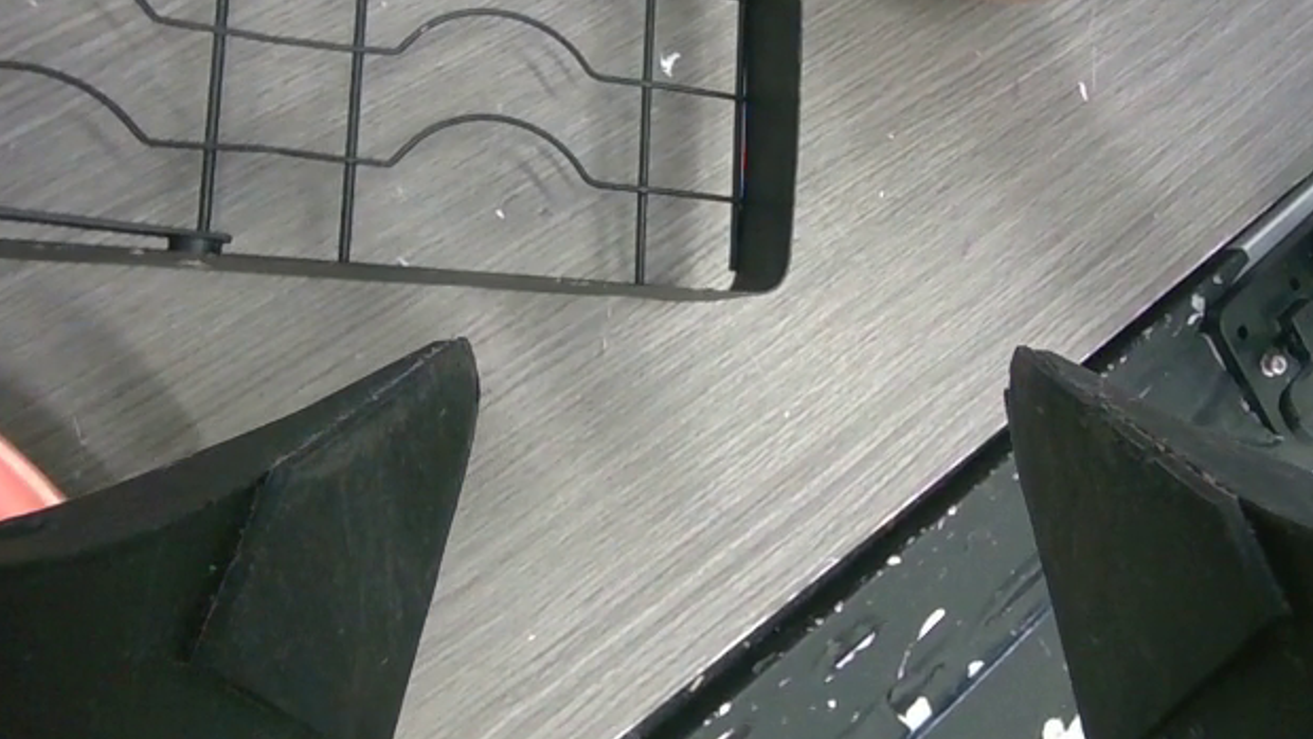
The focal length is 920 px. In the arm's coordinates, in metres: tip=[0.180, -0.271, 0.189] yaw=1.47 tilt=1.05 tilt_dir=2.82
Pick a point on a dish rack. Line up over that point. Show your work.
Dish rack: pixel (28, 217)
Where the gripper would land: (567, 376)
Error right in the image ≈ -0.141 m
Error up in the image ≈ 0.039 m
Image right, in the arm's axes = (cos(yaw), sin(yaw)) = (cos(1.47), sin(1.47)) = (0.101, 0.995)
Image up, in the arm's axes = (-sin(yaw), cos(yaw)) = (-0.995, 0.101)
Move = error right × image right + error up × image up = -0.141 × (0.101, 0.995) + 0.039 × (-0.995, 0.101) = (-0.053, -0.136) m
Goal = tip + move = (0.180, -0.271) + (-0.053, -0.136) = (0.127, -0.407) m
Length of the move = √((-0.053)² + (-0.136)²) = 0.146 m
Lined up before the move (within 0.02 m)? 0.146 ≥ 0.02, so no
